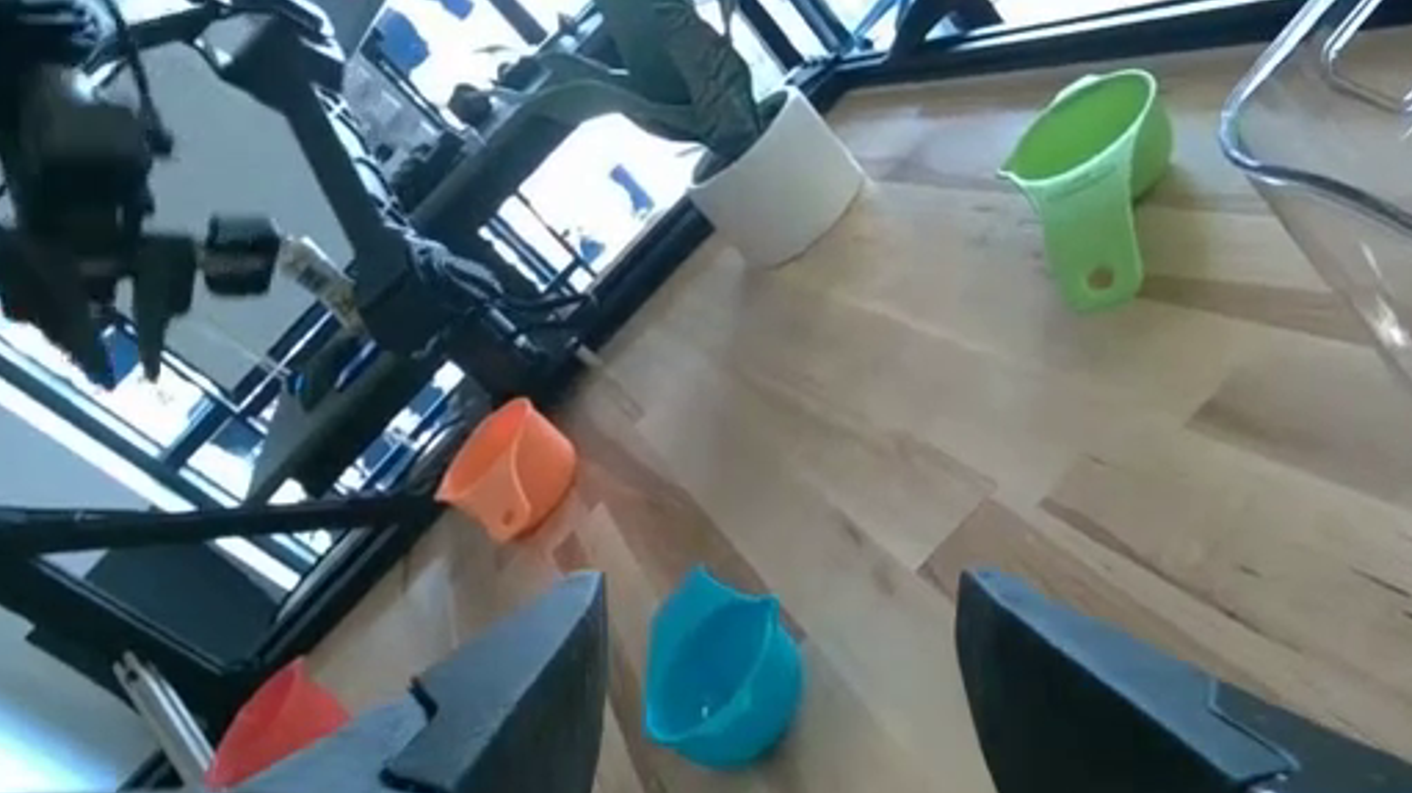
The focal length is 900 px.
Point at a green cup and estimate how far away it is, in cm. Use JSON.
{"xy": [1081, 189], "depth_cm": 34.6}
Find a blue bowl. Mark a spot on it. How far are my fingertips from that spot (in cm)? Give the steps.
Where the fingertips would meet: pixel (794, 606), depth ≈ 10.9 cm
Blue bowl: pixel (725, 658), depth ≈ 33.3 cm
Forward = object depth - fingertip depth = 33.3 - 10.9 = 22.4 cm
Right of the fingertips ≈ -0.4 cm
Down from the fingertips ≈ 5.8 cm
Straight-line distance = √(forward² + right² + down²) = √(22.4² + (-0.4)² + 5.8²) = 23.1 cm
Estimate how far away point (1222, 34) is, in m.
0.407
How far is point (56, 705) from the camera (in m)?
2.985
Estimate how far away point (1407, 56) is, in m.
0.319
